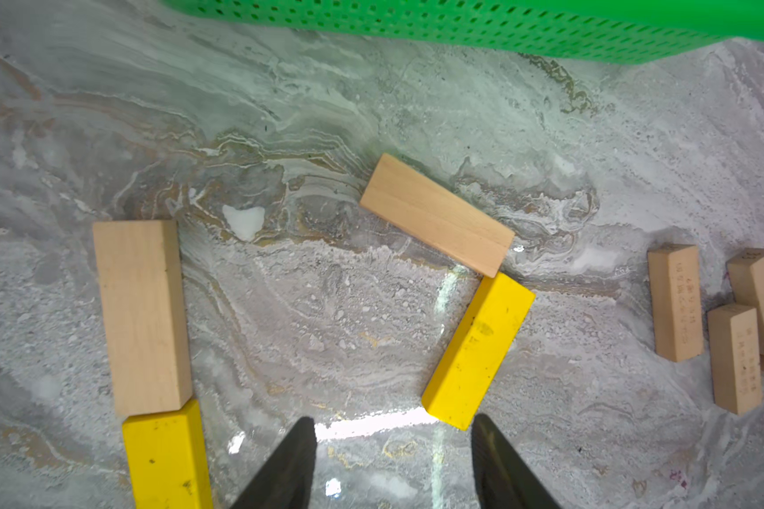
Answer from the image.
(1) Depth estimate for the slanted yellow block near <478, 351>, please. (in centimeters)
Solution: 17.9 cm
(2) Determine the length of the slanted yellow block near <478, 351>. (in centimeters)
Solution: 9.0 cm
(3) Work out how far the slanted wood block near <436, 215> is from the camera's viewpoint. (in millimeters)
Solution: 166 mm
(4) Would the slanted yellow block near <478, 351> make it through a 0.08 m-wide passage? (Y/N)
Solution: Y
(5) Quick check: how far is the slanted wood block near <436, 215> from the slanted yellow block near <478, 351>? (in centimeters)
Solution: 8.1 cm
